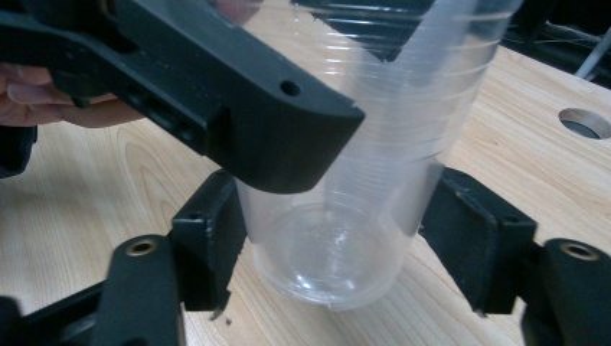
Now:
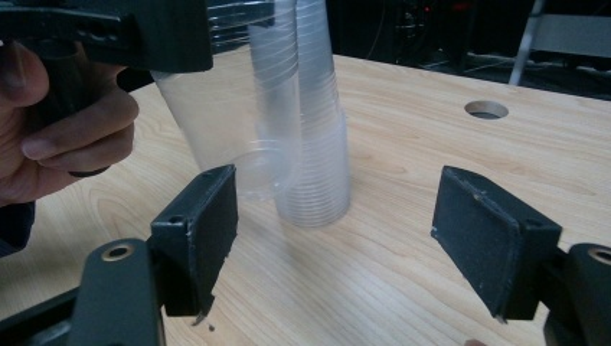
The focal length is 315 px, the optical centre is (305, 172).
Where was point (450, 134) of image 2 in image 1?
[536, 148]
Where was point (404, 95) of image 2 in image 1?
[486, 81]
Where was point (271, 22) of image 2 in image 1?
moved
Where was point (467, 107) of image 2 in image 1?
[561, 114]
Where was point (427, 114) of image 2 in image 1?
[511, 114]
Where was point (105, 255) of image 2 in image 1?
on the gripper
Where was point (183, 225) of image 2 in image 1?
on the gripper
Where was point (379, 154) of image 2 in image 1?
[448, 156]
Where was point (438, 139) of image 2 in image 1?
[521, 151]
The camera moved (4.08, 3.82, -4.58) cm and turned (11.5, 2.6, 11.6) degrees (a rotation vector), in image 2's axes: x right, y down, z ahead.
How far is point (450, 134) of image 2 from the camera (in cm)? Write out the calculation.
Match in image 1: (536, 148)
Lens distortion: small
With the camera's turn undone = (536, 148) rotated by (-11.5, -2.6, -11.6) degrees = (510, 168)
Shift in x = 510 - 450 = 60 px
Pixels from centre = 510 - 305 = 205 px
Depth = (focal length * move right - pixels from centre * move ahead) / shift = (315 * 4.08 - 205 * (-4.58)) / 60 = (1285.2 - (-938.9)) / 60 = 2224.1 / 60 = 37.1 cm
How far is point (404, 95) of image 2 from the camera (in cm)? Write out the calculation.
Match in image 1: (486, 81)
Lens distortion: small
With the camera's turn undone = (486, 81) rotated by (-11.5, -2.6, -11.6) degrees = (446, 117)
Shift in x = 446 - 404 = 42 px
Pixels from centre = 446 - 305 = 141 px
Depth = (focal length * move right - pixels from centre * move ahead) / shift = (315 * 4.08 - 141 * (-4.58)) / 42 = (1285.2 - (-645.78)) / 42 = 1930.98 / 42 = 46.0 cm
